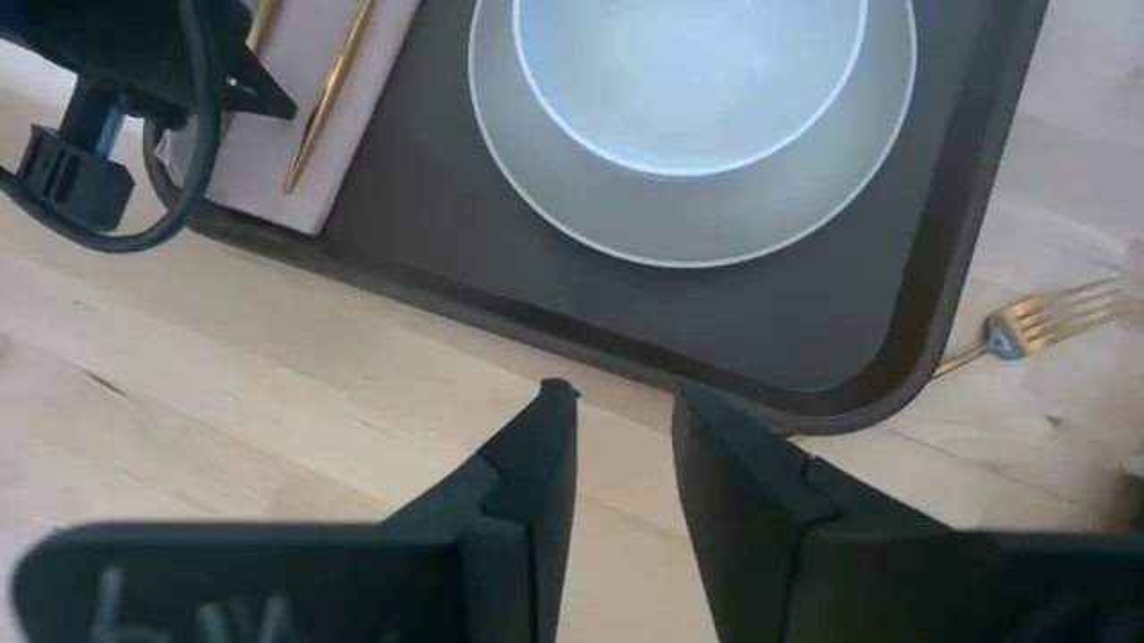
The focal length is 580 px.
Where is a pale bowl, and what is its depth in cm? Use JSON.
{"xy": [689, 72], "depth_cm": 30.3}
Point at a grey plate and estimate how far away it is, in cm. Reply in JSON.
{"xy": [537, 163], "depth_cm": 30.4}
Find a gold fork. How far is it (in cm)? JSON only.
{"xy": [1046, 322], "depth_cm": 29.3}
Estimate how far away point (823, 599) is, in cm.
5.4
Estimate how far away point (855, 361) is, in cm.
30.3
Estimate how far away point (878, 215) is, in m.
0.309
